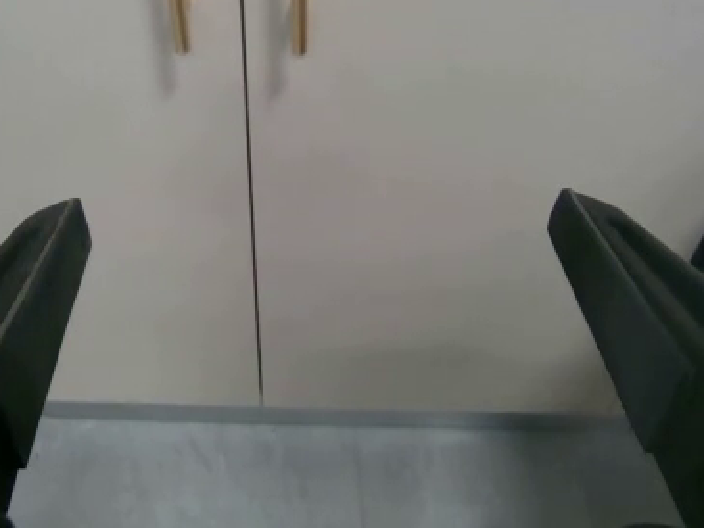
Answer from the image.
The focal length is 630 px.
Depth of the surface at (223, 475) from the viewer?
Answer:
72.8 cm
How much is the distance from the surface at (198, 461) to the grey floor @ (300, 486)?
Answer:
12.4 cm
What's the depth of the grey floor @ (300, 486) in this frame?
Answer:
73.2 cm
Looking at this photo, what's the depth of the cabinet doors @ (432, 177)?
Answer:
50.1 cm
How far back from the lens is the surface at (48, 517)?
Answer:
67.0 cm
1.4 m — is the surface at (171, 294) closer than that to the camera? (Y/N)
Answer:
Y
